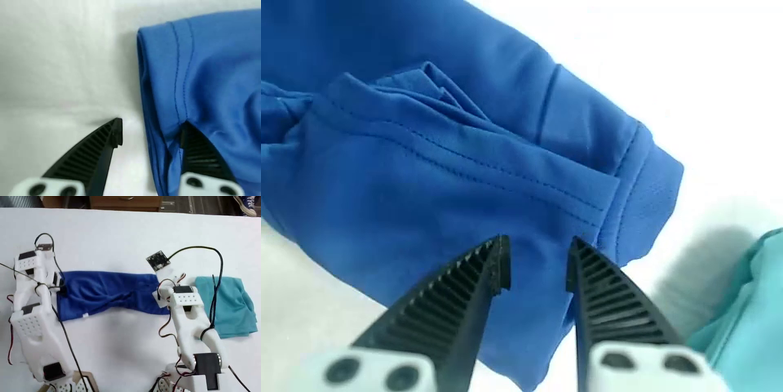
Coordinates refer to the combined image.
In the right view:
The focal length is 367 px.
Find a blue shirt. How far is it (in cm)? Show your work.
Pixel: (425, 180)
Edge pixels: (356, 288), (513, 29)
Size in pixels = √((513 - 356)² + (288 - 29)²) = 303 px
Actual size ≈ 11.6 cm
Depth = focal length · actual size / size in pixels = 367 · 11.6 / 303 = 14.1 cm
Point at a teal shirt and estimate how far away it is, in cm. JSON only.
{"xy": [749, 319], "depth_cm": 14.2}
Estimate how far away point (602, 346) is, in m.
0.078
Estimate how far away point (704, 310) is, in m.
0.173
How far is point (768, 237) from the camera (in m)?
0.161
